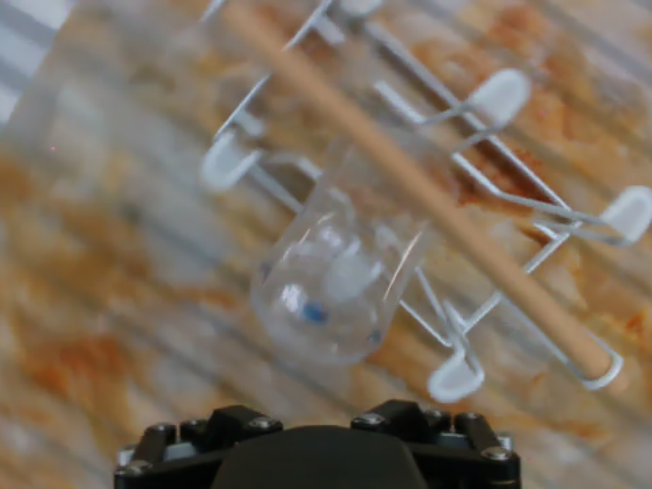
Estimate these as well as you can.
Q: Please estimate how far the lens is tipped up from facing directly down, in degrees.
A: 9°
